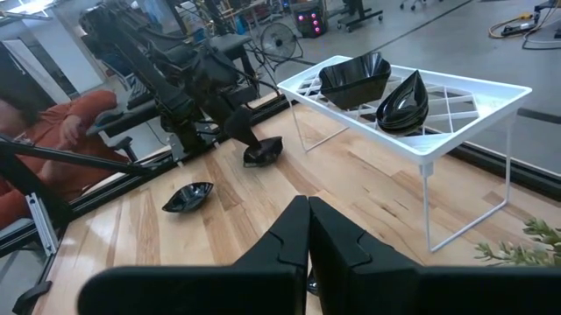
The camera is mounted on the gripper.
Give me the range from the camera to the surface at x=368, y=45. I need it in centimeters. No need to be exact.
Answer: 349 centimeters.
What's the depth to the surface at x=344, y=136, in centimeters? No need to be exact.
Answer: 59 centimeters.
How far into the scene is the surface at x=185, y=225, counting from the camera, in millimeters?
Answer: 512 millimeters.
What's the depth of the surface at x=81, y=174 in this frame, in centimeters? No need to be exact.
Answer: 76 centimeters.
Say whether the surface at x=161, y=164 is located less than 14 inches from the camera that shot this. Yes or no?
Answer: No.
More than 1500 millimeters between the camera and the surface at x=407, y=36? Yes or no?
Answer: Yes.
